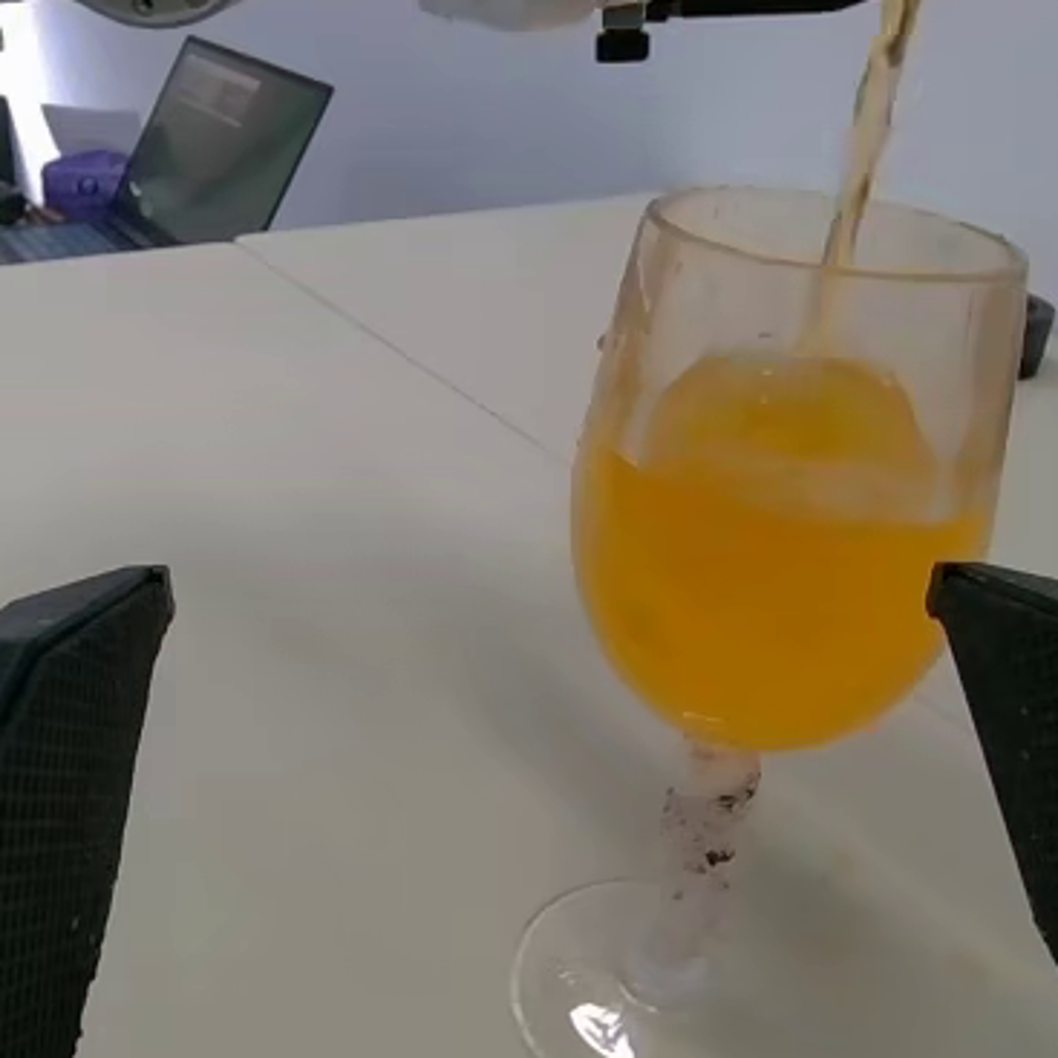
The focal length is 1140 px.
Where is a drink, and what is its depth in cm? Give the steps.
Position in the image: (756, 552)
Endpoints: (621, 673), (916, 415)
Size in pixels = sqrt((916 - 621)^2 + (673 - 415)^2) = 392 px
Actual size ≈ 6.6 cm
Distance = focal length * actual size / size in pixels = 1140 * 6.6 / 392 = 19.2 cm
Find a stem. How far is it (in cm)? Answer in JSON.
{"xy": [704, 811], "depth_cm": 22.0}
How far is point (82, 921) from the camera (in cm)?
7.9
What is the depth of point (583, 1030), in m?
0.244
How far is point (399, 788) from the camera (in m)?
0.303
